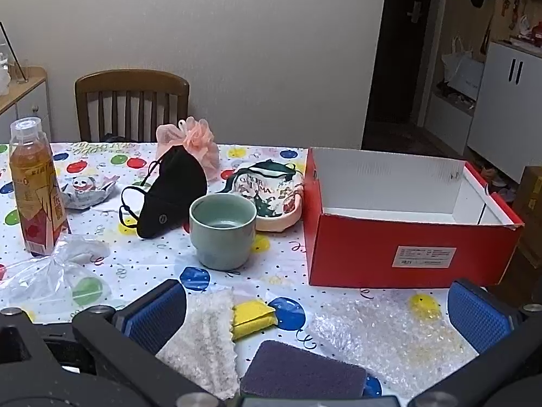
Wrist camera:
Q: Find the true width of the pale-green ceramic cup at (220, 212).
A: 82 mm
Q: Which is closer to where the photo was taken from, the white fluffy cloth at (202, 352) or the pale-green ceramic cup at (220, 212)?
A: The white fluffy cloth
Q: Guess how far the red cardboard box at (386, 239) is from the lens.
A: 482 mm
